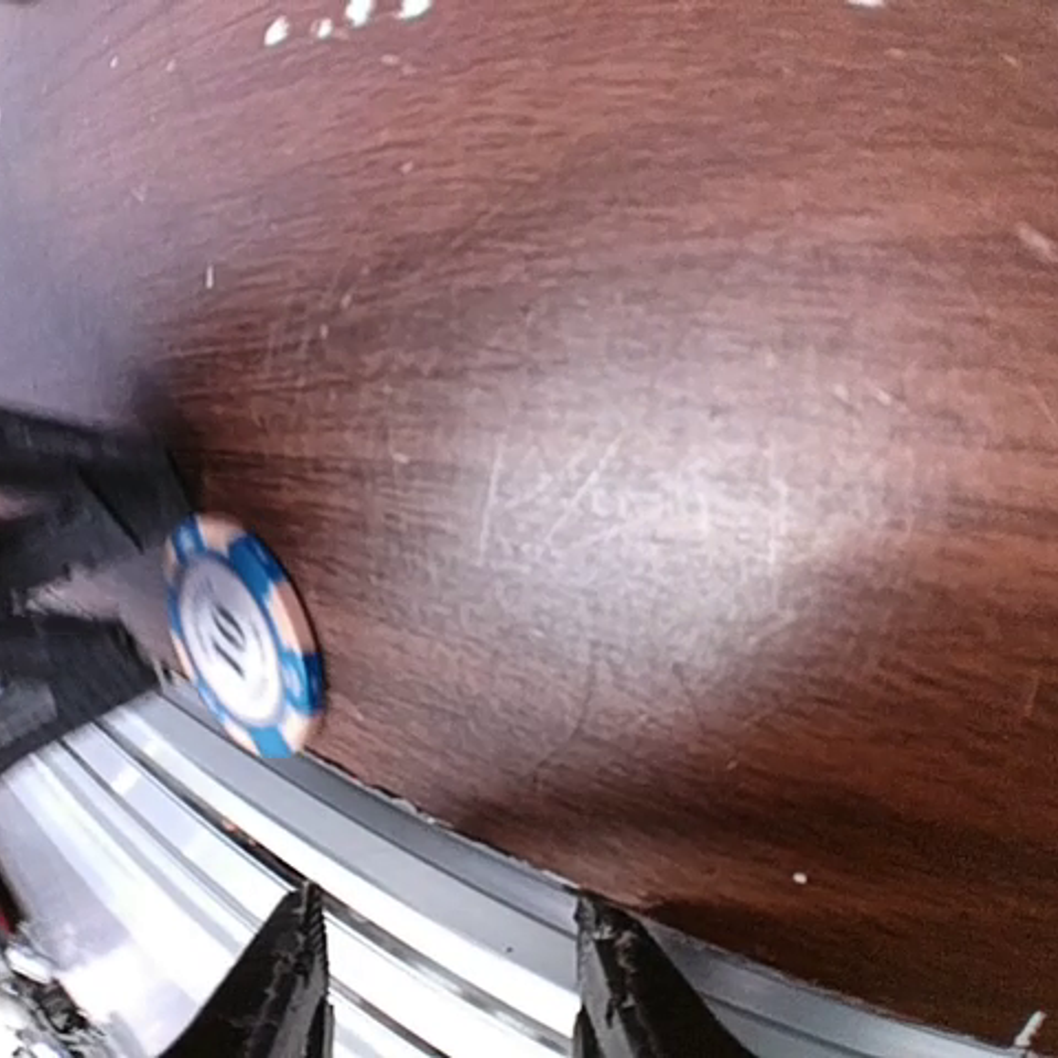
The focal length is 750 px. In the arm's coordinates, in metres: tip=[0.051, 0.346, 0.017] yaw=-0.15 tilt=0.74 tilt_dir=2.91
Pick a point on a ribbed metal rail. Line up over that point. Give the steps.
Ribbed metal rail: pixel (452, 849)
Spot straight below the gripper: (483, 896)
Gap right in the image ≈ -0.006 m
Gap up in the image ≈ 0.006 m
Image right, in the arm's axes = (cos(yaw), sin(yaw)) = (cos(-0.15), sin(-0.15)) = (0.989, -0.149)
Image up, in the arm's axes = (-sin(yaw), cos(yaw)) = (0.149, 0.989)
Move = gap right · image right + gap up · image up = -0.006 · (0.989, -0.149) + 0.006 · (0.149, 0.989) = (-0.005, 0.007) m
Target = tip + move = (0.051, 0.346) + (-0.005, 0.007) = (0.046, 0.353) m
Distance to move = √((-0.005)² + 0.007²) = 0.009 m
Lined up before moving (within 0.02 m)? 0.009 < 0.02, so yes
